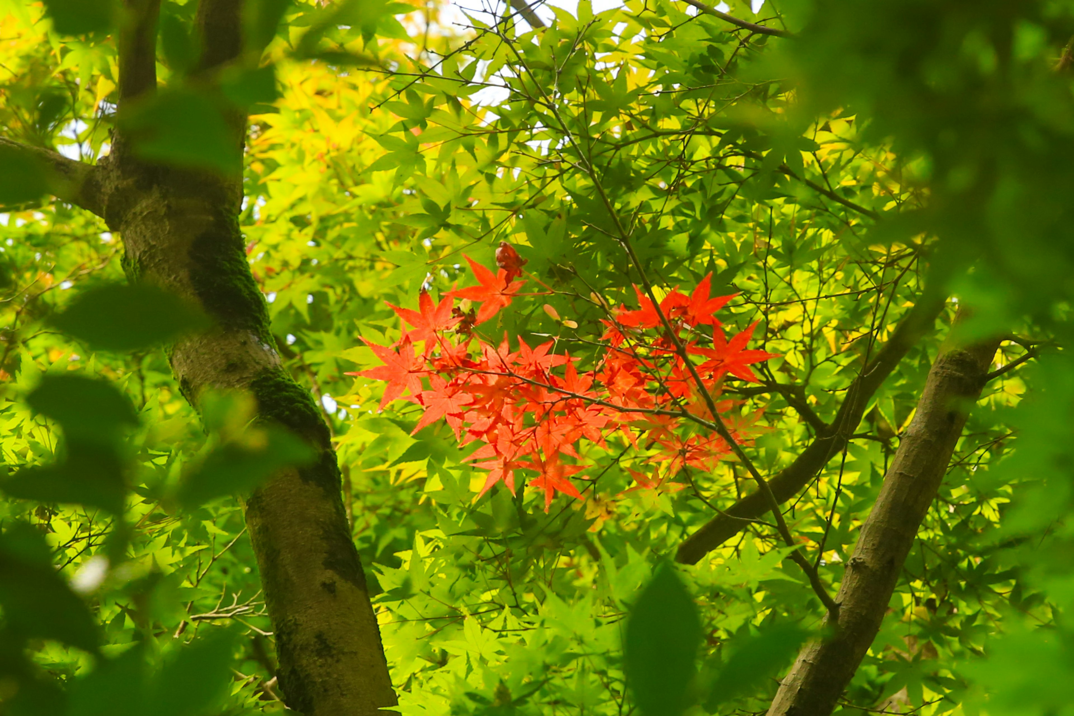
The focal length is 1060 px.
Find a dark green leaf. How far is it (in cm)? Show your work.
Location: (129, 317)
Edge pixels: (53, 319), (204, 316)
Apparent span = sqrt((204 - 53)^2 + (319 - 316)^2) = 151 px
Physical span ≈ 5.8 cm
Distance = focal length * physical span / apparent span = 1060 * 5.8 / 151 = 40.7 cm
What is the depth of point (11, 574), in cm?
41.5
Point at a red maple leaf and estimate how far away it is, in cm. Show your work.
Location: (730, 355)
Edge pixels: (691, 352), (774, 353)
Apparent span = sqrt((774 - 691)^2 + (353 - 352)^2) = 83 px
Physical span ≈ 6.9 cm
Distance = focal length * physical span / apparent span = 1060 * 6.9 / 83 = 88.1 cm
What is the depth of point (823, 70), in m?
0.40
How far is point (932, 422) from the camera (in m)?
0.84
